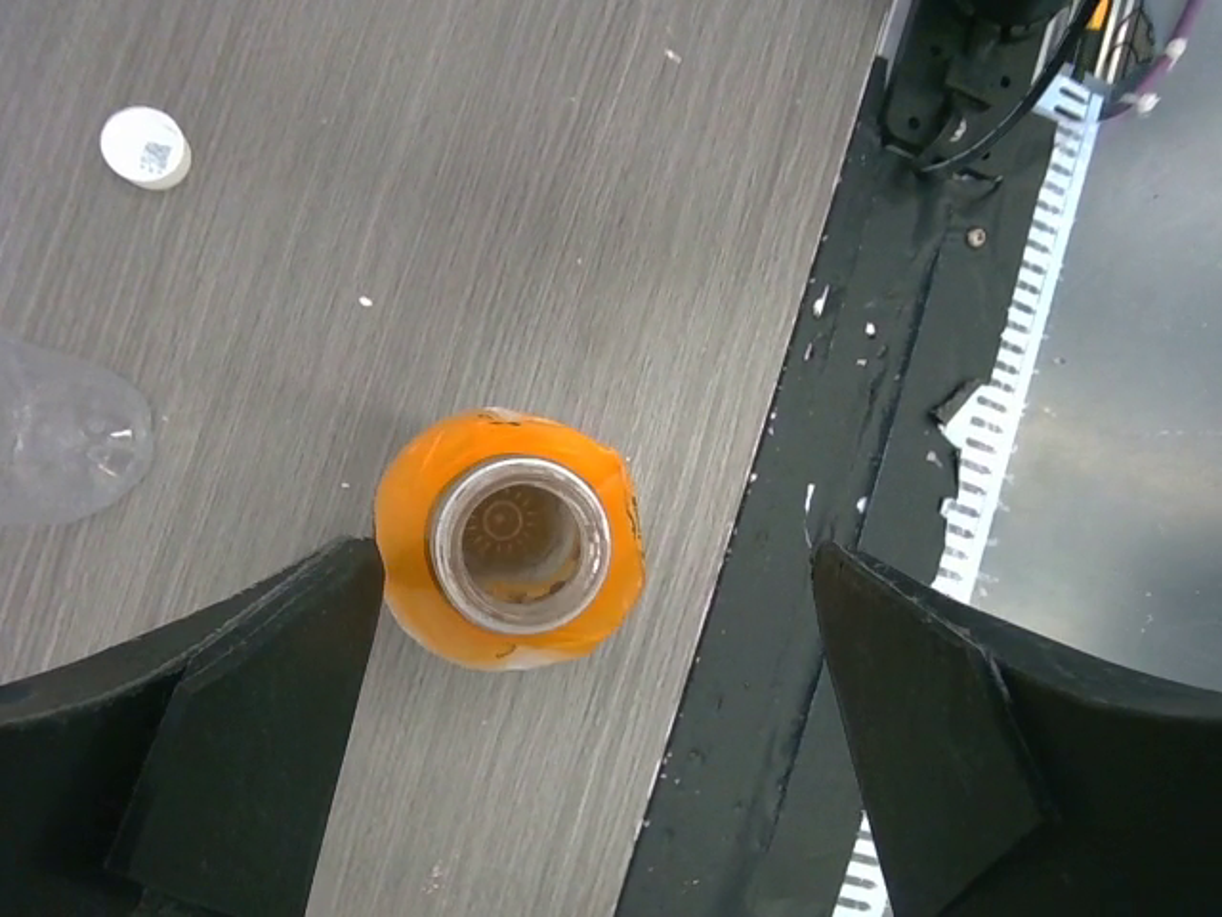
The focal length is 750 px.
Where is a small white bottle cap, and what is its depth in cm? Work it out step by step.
Position in the image: (146, 148)
Opposite edges: (119, 175), (173, 121)
Size in the image = sqrt((173 - 119)^2 + (175 - 121)^2) = 76 px
True size ≈ 3.2 cm
Distance = focal length * true size / size in the image = 750 * 3.2 / 76 = 31.6 cm
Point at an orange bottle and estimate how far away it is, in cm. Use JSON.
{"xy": [506, 530], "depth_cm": 13.7}
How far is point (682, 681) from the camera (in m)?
0.346
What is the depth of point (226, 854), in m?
0.091
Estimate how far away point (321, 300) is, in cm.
32.4
